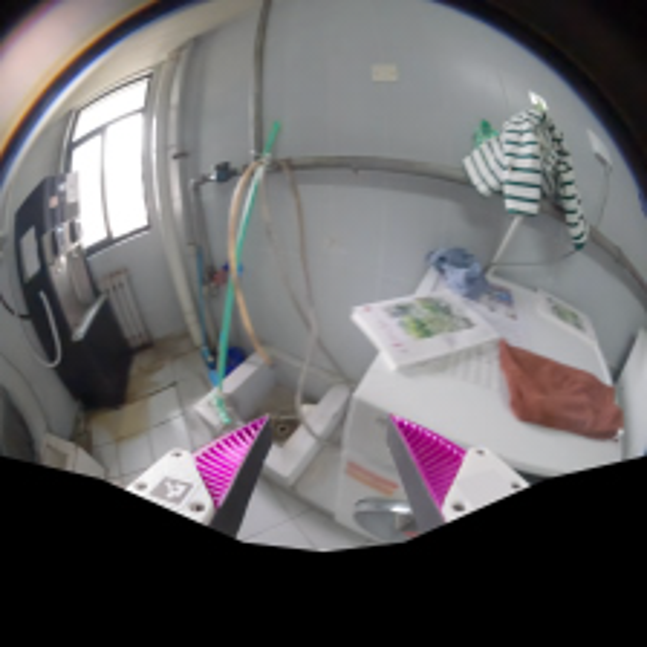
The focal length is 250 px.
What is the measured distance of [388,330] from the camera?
1.322 ft

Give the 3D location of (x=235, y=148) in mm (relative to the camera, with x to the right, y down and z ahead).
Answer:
(-434, -853, 961)

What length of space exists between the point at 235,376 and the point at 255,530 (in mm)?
808

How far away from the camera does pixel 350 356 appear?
1.18 metres

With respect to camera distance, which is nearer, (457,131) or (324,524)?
(457,131)

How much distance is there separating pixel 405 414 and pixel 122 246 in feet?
7.08

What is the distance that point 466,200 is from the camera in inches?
23.52

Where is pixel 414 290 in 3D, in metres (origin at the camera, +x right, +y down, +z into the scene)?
(0.318, -0.114, 0.846)

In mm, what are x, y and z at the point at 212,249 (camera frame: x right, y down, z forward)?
(-711, -465, 1455)

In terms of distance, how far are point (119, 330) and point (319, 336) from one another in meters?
1.75

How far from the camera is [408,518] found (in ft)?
1.14

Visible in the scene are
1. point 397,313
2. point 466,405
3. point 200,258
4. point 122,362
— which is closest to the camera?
point 466,405

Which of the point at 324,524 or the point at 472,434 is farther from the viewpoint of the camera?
the point at 324,524

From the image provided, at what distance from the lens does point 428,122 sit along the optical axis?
1.727 ft

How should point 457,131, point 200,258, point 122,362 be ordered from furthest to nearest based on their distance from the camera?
point 122,362
point 200,258
point 457,131

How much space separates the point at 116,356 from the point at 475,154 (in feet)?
8.27

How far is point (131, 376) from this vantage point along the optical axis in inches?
60.11

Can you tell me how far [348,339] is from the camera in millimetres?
1138

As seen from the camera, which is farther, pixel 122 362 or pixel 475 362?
pixel 122 362

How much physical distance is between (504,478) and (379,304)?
427mm

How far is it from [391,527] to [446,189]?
0.91 metres

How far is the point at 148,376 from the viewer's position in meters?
1.55

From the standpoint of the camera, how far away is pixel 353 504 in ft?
1.54
